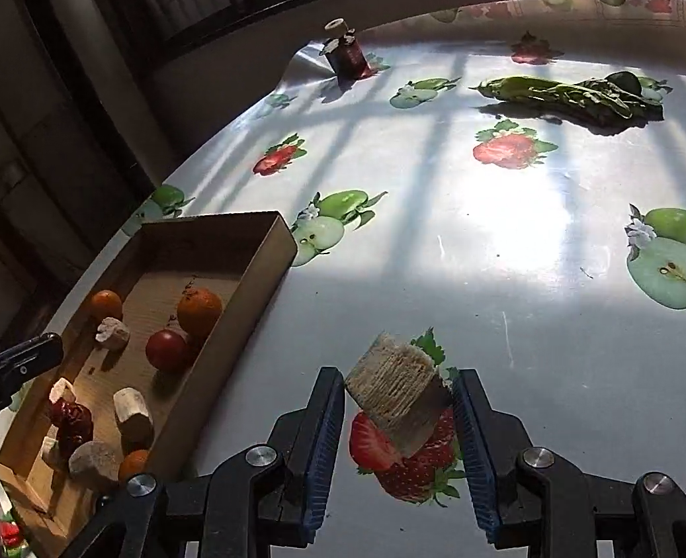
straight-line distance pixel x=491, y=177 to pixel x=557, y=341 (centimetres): 15.6
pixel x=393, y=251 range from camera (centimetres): 27.8
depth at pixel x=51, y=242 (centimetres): 164.1
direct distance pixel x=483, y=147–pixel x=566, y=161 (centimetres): 7.7
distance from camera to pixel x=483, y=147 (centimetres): 32.8
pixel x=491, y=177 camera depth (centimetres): 29.5
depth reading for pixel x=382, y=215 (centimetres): 31.1
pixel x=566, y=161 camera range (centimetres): 27.6
